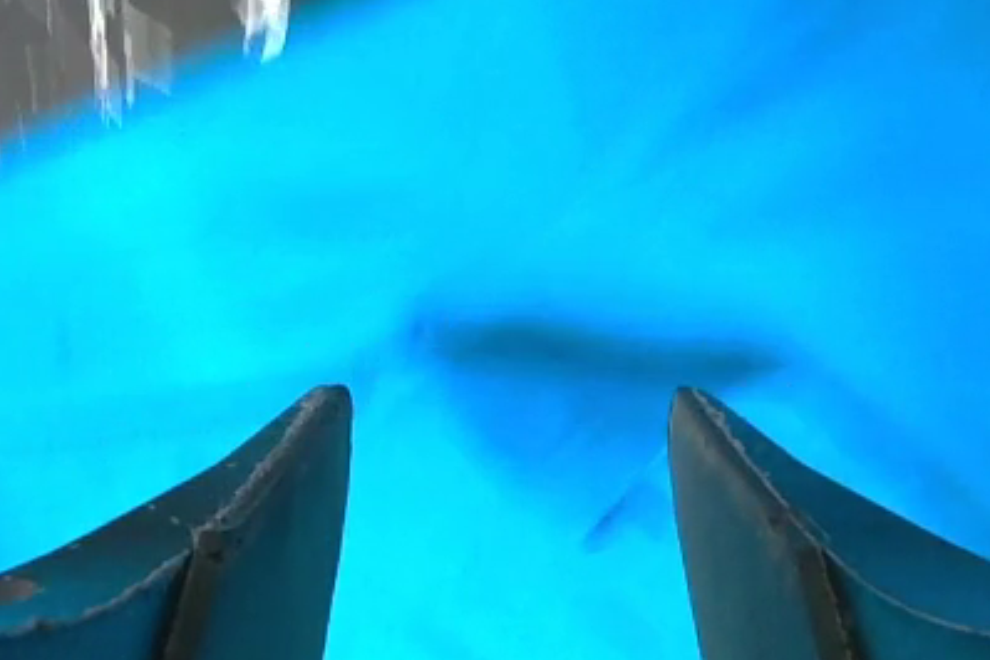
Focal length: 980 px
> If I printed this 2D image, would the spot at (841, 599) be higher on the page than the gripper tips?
no
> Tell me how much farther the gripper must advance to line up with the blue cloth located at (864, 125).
85 millimetres
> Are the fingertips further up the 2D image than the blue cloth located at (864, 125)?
no
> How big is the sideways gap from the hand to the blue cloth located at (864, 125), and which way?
right 80 millimetres
